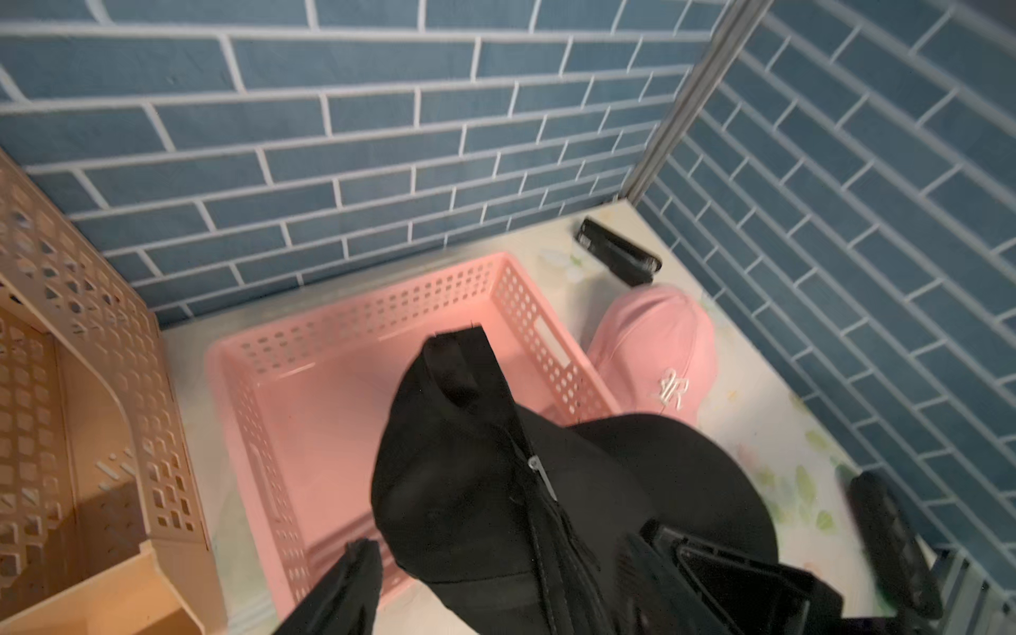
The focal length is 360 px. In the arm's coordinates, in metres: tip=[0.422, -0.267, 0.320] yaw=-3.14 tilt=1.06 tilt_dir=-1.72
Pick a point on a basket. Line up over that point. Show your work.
Basket: pixel (118, 541)
Where the gripper would land: (415, 574)
Error right in the image ≈ -0.255 m
Error up in the image ≈ 0.021 m
Image right, in the arm's axes = (cos(yaw), sin(yaw)) = (cos(-3.14), sin(-3.14)) = (-1.000, -0.002)
Image up, in the arm's axes = (-sin(yaw), cos(yaw)) = (0.002, -1.000)
Move = error right × image right + error up × image up = -0.255 × (-1.000, -0.002) + 0.021 × (0.002, -1.000) = (0.255, -0.020) m
Goal = tip + move = (0.422, -0.267) + (0.255, -0.020) = (0.677, -0.287) m
Length of the move = √(0.255² + (-0.020)²) = 0.256 m
Lined up before the move (within 0.02 m)? 0.256 ≥ 0.02, so no
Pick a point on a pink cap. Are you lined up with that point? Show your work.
Pink cap: pixel (654, 347)
Where the gripper would land: (415, 574)
Error right in the image ≈ 0.250 m
Error up in the image ≈ 0.219 m
Image right, in the arm's axes = (cos(yaw), sin(yaw)) = (cos(-3.14), sin(-3.14)) = (-1.000, -0.002)
Image up, in the arm's axes = (-sin(yaw), cos(yaw)) = (0.002, -1.000)
Move = error right × image right + error up × image up = 0.250 × (-1.000, -0.002) + 0.219 × (0.002, -1.000) = (-0.250, -0.220) m
Goal = tip + move = (0.422, -0.267) + (-0.250, -0.220) = (0.172, -0.487) m
Length of the move = √((-0.250)² + (-0.220)²) = 0.333 m
Lined up (within 0.02 m)? 0.333 ≥ 0.02, so no
